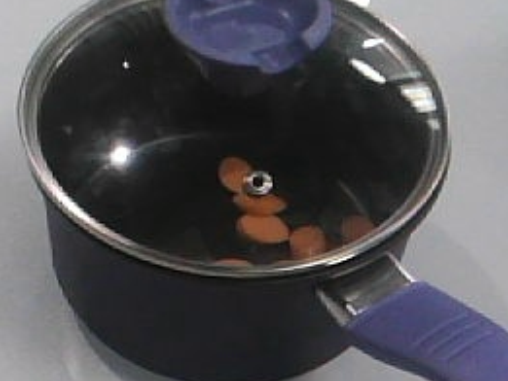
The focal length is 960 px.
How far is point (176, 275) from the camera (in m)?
0.340
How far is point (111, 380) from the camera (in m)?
0.416
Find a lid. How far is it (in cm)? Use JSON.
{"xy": [234, 123], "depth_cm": 49.4}
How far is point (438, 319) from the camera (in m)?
0.323
